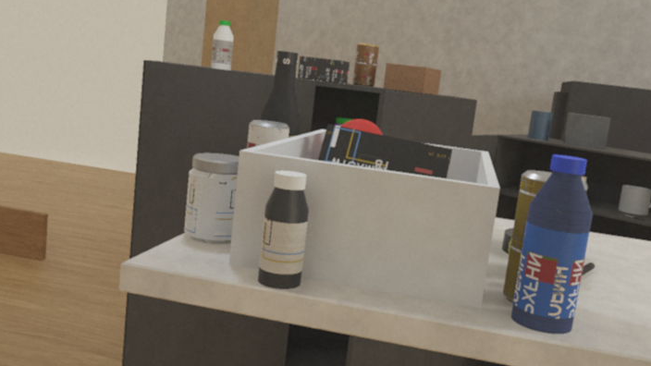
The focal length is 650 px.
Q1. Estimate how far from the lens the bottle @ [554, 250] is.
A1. 0.571 m.

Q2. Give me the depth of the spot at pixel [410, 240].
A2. 0.637 m.

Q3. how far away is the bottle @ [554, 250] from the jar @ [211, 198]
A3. 0.373 m.

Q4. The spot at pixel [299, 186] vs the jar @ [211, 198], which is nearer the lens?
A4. The spot at pixel [299, 186].

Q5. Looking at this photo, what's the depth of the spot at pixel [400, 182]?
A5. 0.631 m.

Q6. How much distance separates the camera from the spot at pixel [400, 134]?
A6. 1.545 m.

